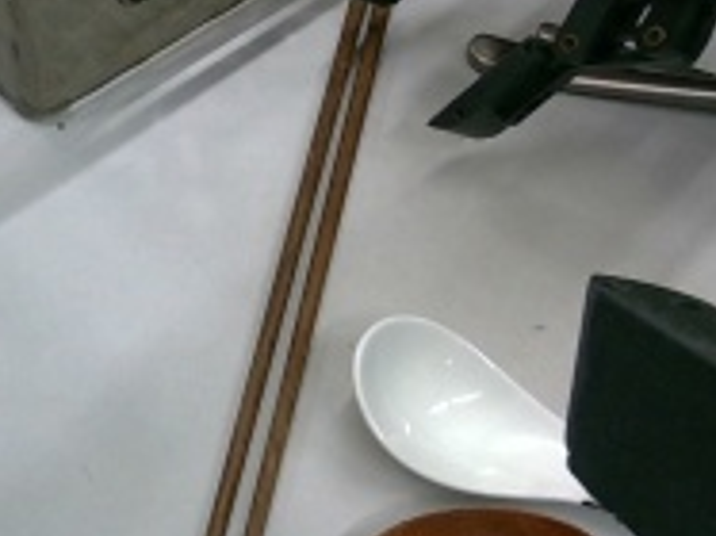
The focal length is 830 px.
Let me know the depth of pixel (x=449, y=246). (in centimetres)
27.1 centimetres, roughly.
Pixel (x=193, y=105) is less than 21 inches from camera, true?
yes
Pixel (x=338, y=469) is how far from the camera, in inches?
Its depth is about 8.7 inches.
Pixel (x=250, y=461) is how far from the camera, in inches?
It's roughly 8.5 inches from the lens.
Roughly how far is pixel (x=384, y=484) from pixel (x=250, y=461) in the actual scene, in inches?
1.4 inches or so.
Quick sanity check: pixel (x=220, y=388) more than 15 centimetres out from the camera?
yes
